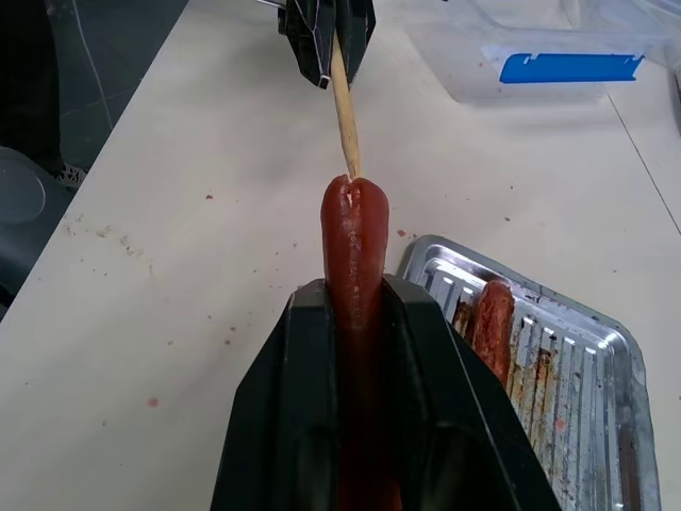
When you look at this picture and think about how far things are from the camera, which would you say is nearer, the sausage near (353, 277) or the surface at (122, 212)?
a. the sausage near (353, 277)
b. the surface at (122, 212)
a

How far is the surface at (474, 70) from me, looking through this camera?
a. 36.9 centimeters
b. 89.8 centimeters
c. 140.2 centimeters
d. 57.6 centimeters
a

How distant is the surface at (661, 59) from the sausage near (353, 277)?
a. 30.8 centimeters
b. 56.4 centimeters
b

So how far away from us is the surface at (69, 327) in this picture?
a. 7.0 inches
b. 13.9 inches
a

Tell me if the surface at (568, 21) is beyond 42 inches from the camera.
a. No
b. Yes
a

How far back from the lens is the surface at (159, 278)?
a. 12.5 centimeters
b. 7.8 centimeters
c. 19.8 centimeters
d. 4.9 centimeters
c

